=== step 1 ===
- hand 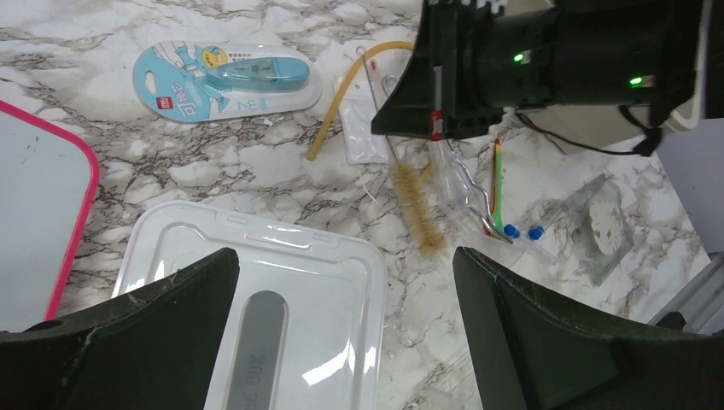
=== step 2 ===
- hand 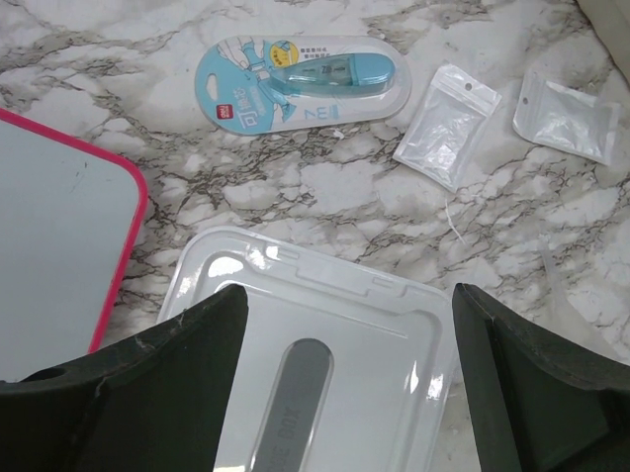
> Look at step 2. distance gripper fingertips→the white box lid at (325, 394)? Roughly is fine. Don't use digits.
One hundred eighty millimetres
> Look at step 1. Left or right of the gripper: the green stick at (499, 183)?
Right
